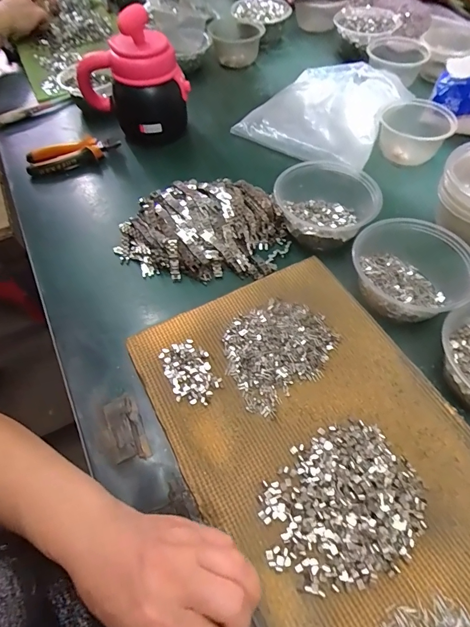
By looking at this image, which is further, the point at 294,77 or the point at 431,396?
the point at 294,77

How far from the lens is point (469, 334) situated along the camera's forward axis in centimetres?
41.5

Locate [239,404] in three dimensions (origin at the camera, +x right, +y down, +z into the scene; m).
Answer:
(0.004, 0.092, 0.390)

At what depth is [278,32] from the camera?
2.730 feet

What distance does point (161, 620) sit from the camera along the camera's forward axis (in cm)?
23.3

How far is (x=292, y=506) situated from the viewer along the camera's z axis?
0.33m

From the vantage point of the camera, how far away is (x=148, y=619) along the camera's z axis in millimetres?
232

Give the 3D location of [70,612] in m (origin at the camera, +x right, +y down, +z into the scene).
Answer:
(-0.142, 0.258, 0.331)

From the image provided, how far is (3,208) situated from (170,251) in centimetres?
31.2

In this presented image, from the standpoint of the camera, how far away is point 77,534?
28.2 cm

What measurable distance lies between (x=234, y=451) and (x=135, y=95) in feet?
1.80

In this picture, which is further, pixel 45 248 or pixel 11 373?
pixel 11 373

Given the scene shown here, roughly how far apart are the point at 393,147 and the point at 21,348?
3.847 feet

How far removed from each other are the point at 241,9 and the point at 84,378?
832 mm

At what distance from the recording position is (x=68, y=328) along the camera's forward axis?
45.8 cm

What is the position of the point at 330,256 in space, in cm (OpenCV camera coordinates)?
(13.0, -7.8, 52.2)

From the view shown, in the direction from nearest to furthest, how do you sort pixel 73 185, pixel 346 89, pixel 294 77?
pixel 73 185, pixel 346 89, pixel 294 77

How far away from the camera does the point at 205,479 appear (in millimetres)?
349

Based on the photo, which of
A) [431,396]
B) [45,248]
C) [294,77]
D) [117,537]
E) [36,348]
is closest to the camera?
[117,537]

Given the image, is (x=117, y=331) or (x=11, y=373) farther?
(x=11, y=373)

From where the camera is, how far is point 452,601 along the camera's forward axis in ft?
0.98

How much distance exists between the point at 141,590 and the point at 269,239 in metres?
0.41

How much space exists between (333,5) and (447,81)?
412 millimetres
